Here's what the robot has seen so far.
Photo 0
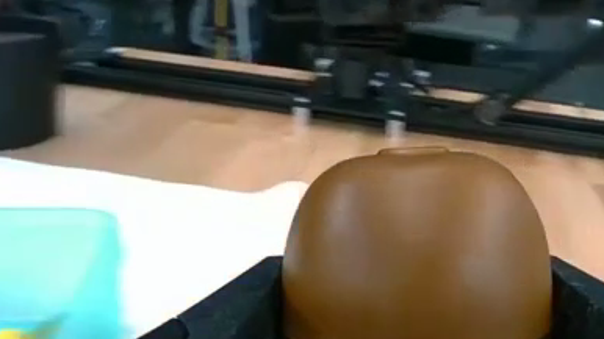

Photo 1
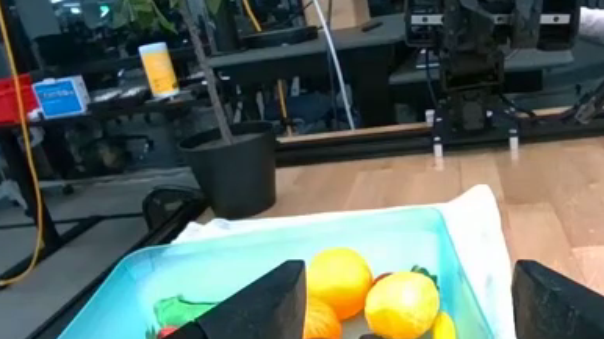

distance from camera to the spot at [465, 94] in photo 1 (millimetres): 701
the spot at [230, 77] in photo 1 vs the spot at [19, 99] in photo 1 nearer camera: spot at [230, 77] in photo 1
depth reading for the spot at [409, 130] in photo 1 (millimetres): 804
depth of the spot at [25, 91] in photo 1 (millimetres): 2333
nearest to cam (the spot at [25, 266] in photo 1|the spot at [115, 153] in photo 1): spot at [25, 266] in photo 1
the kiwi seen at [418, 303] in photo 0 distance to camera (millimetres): 74
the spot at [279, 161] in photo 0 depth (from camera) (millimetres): 484
